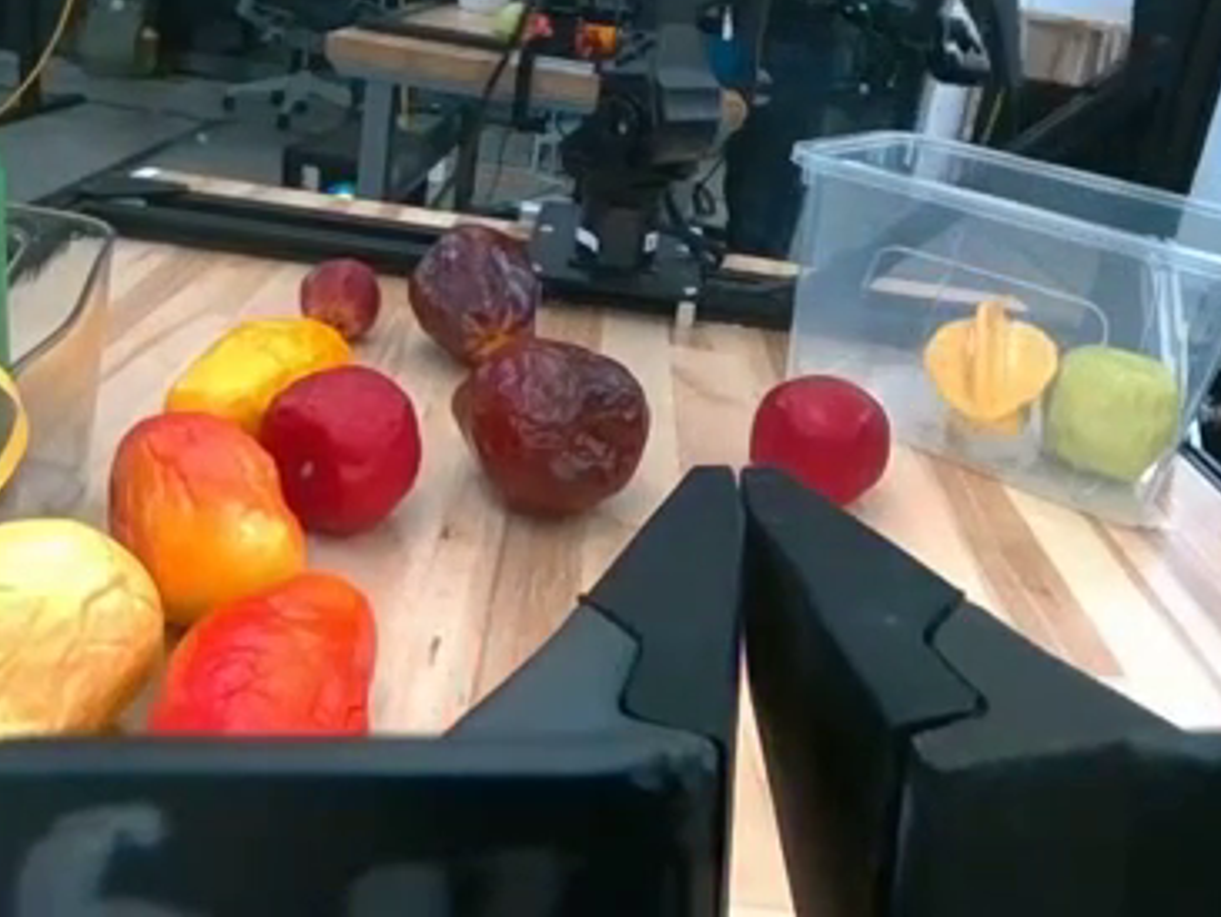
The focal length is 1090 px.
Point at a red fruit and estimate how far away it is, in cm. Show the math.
Pixel: (342, 426)
Edges: (315, 376), (379, 519)
Size in pixels = sqrt((379 - 315)^2 + (519 - 376)^2) = 157 px
Physical size ≈ 6.3 cm
Depth = focal length * physical size / size in pixels = 1090 * 6.3 / 157 = 43.7 cm
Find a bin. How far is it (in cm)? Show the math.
Pixel: (951, 225)
Edges: (805, 276), (1212, 373)
Size in pixels = sqrt((1212 - 805)^2 + (373 - 276)^2) = 418 px
Physical size ≈ 21.2 cm
Depth = focal length * physical size / size in pixels = 1090 * 21.2 / 418 = 55.3 cm
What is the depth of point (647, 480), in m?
0.530
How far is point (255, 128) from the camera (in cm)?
408.2
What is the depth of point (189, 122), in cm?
429.3
